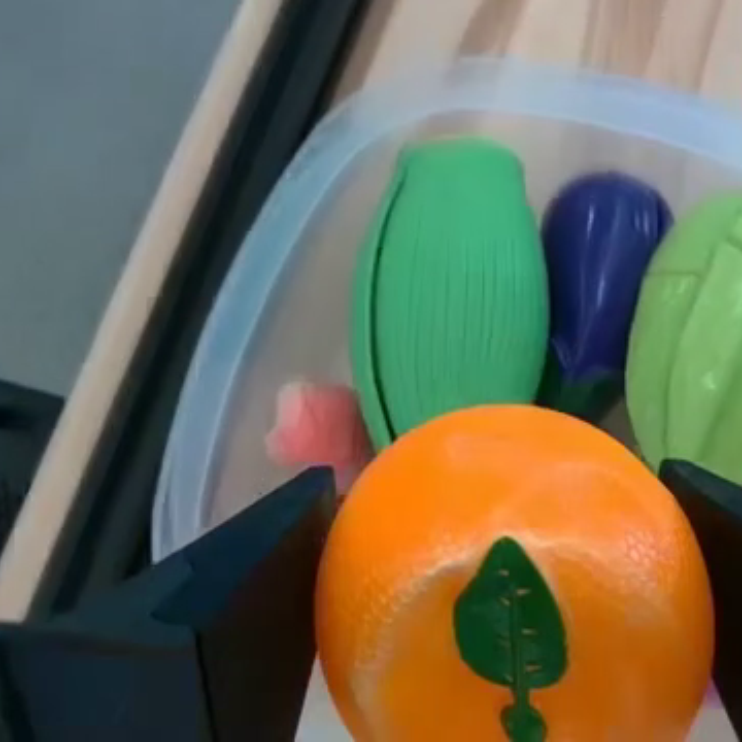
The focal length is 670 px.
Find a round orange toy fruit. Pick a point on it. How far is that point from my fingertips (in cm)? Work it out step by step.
Where the fingertips would meet: pixel (495, 495), depth ≈ 11.0 cm
Round orange toy fruit: pixel (516, 625), depth ≈ 7.3 cm
Ahead = object depth - fingertip depth = 7.3 - 11.0 = -3.7 cm
Right of the fingertips ≈ -0.1 cm
Down from the fingertips ≈ 0.8 cm
Straight-line distance = √(ahead² + right² + down²) = √((-3.7)² + (-0.1)² + 0.8²) = 3.8 cm
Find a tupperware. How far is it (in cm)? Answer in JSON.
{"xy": [584, 122], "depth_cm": 21.0}
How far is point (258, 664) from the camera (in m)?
0.073
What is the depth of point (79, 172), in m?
1.153
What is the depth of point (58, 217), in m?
1.140
